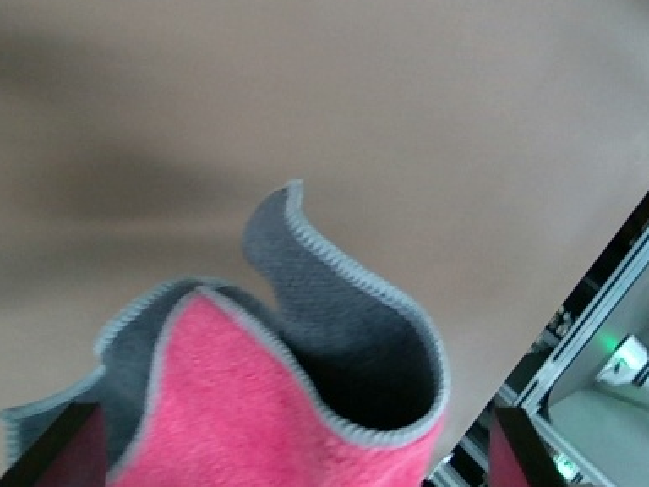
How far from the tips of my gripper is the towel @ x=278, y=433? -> 47 millimetres
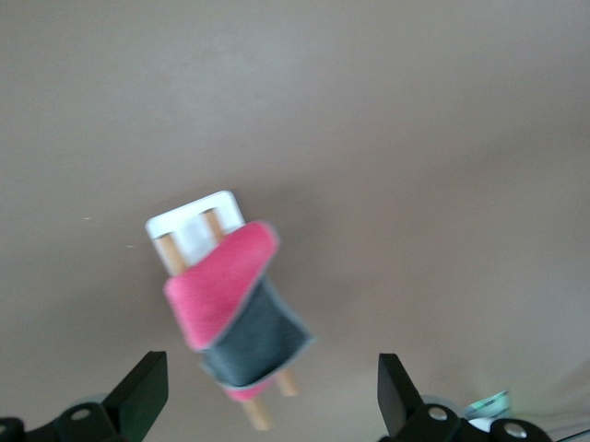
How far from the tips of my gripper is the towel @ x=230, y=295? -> 183 millimetres
